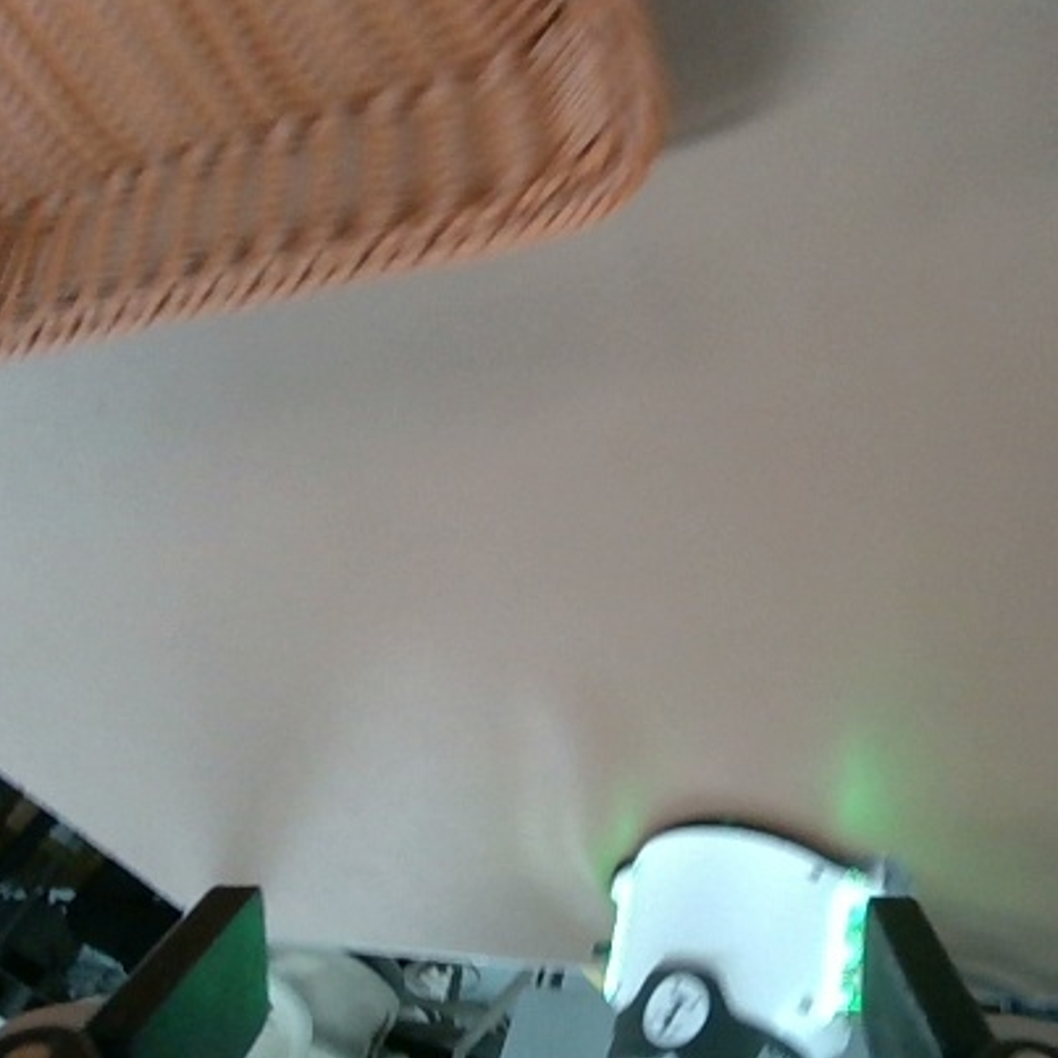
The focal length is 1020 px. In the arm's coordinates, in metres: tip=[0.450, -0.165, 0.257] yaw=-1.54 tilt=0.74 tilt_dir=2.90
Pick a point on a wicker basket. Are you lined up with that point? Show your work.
Wicker basket: at (64, 132)
Where the gripper would land if lowered vertically: (778, 216)
Gap right in the image: about -0.270 m
Gap up in the image: about 0.007 m
Image right, in the arm's axes = (cos(yaw), sin(yaw)) = (cos(-1.54), sin(-1.54)) = (0.031, -1.000)
Image up, in the arm's axes = (-sin(yaw), cos(yaw)) = (1.000, 0.031)
Move = gap right * image right + gap up * image up = -0.270 * (0.031, -1.000) + 0.007 * (1.000, 0.031) = (-0.001, 0.270) m
Target = tip + move = (0.450, -0.165) + (-0.001, 0.270) = (0.449, 0.105) m
Distance to move = sqrt((-0.001)^2 + 0.270^2) = 0.270 m
Lined up (within 0.02 m)? 0.270 >= 0.02, so no
